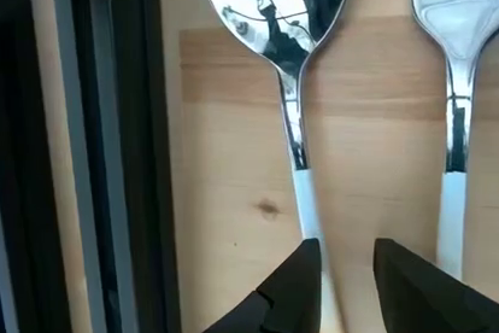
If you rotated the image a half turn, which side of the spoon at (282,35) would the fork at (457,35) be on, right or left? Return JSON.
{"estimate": "left"}
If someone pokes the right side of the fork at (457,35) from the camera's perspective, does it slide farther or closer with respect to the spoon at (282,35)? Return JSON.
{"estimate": "closer"}
